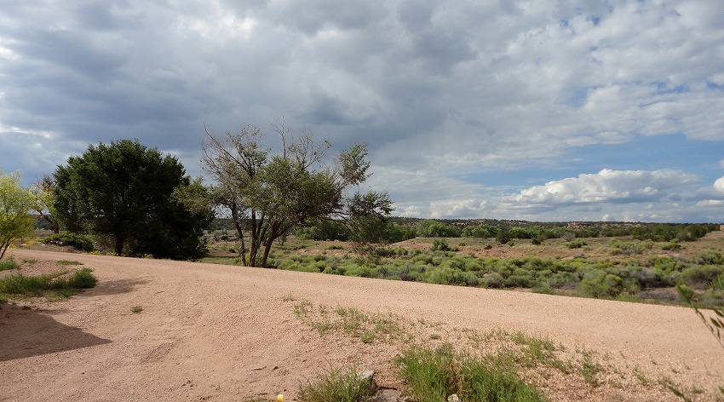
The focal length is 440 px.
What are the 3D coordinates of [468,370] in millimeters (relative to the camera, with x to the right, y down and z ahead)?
(1399, 2242, 5750)

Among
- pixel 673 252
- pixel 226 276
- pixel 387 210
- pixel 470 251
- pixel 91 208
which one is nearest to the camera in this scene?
pixel 226 276

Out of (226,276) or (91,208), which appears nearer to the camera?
(226,276)

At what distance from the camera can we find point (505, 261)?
29516 mm

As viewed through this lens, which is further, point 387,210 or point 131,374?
point 387,210

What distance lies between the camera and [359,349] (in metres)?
7.36

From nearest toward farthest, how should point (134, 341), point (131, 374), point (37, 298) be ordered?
point (131, 374) → point (134, 341) → point (37, 298)

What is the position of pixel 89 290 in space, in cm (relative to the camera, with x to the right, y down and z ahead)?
(-834, 272, 1331)

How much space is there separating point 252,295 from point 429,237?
62993 millimetres

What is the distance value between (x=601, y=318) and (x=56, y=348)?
11030mm

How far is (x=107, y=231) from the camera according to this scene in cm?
2902

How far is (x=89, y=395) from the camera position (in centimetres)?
611

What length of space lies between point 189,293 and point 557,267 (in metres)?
22.9

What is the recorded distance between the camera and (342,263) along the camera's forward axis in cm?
2903

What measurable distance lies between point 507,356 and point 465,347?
0.83 metres

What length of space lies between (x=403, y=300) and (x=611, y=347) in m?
5.29

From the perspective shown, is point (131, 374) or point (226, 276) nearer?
point (131, 374)

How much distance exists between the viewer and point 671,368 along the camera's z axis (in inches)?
246

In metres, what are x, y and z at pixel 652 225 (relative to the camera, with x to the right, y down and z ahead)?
(41.69, 3.48, 62.47)

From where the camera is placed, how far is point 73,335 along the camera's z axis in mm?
8891

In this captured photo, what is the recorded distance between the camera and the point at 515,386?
5391 millimetres

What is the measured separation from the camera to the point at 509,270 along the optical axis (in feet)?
82.4

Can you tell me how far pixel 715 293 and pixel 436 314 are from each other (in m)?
11.8
